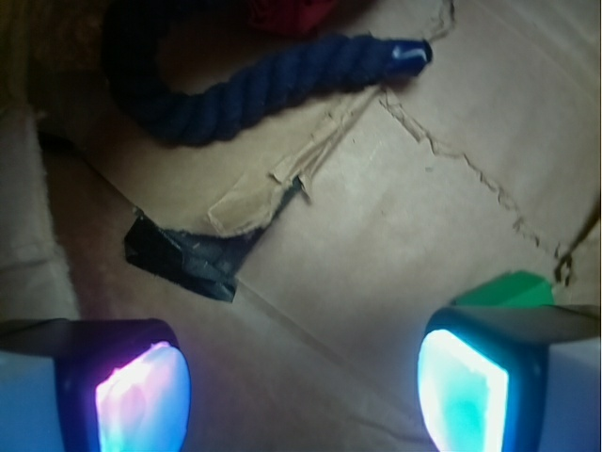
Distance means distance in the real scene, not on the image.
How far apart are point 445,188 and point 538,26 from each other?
8.2cm

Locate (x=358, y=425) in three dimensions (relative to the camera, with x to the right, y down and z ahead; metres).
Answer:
(0.031, 0.081, 0.126)

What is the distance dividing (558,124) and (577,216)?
0.038m

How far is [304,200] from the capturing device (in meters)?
0.122

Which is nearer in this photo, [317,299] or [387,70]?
[387,70]

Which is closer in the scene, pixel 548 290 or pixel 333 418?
pixel 548 290

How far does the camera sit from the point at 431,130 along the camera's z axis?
0.118 m

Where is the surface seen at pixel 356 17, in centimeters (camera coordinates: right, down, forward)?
(2.8, -8.4, 11.7)

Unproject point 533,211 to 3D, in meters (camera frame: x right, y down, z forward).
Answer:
(0.099, -0.008, 0.118)

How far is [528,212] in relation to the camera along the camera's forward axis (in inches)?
4.65

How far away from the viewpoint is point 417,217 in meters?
0.120

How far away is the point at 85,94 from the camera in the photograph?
4.74 inches

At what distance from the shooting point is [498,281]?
0.119 m

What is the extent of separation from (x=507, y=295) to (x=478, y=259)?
0.75 inches

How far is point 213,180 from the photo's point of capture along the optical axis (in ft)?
0.399

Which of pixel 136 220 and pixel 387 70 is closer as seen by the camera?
pixel 387 70

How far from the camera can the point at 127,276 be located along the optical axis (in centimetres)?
12.6

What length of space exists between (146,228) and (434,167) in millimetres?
116

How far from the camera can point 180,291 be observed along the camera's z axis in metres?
0.126

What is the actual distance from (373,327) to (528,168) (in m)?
0.089

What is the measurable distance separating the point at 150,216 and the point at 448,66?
132mm
